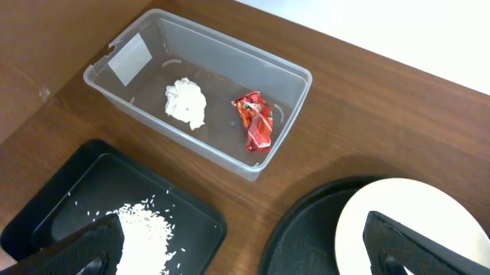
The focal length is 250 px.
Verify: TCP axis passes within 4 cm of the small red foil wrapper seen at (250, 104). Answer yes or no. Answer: no
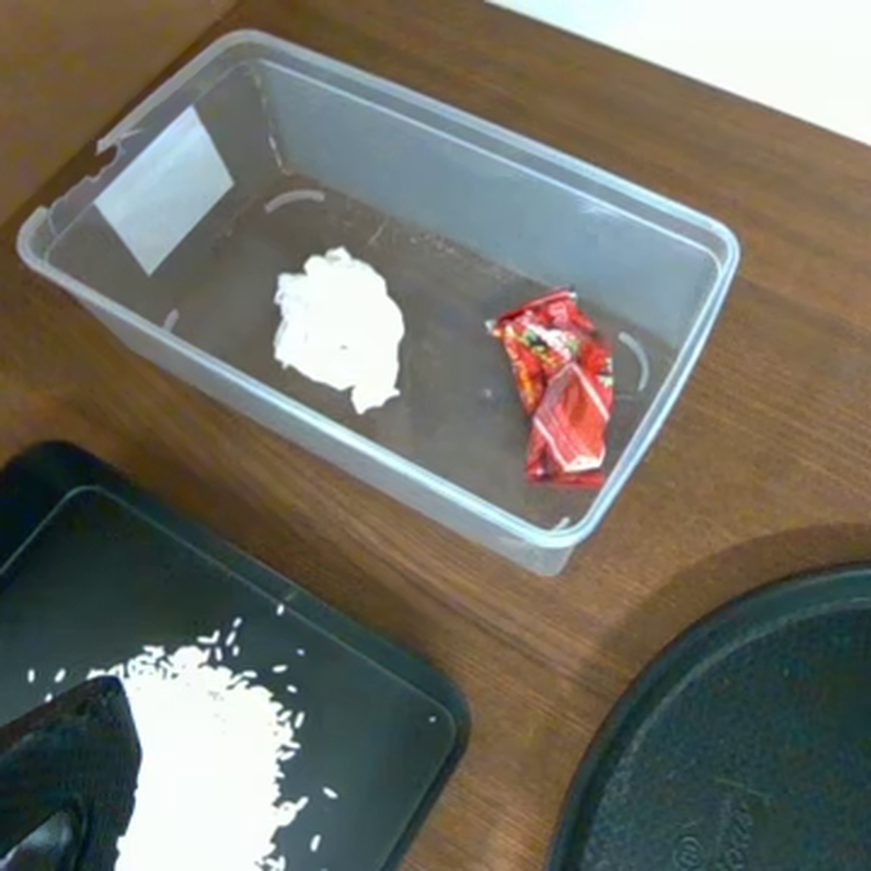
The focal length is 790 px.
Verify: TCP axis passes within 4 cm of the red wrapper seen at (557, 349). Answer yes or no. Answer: no
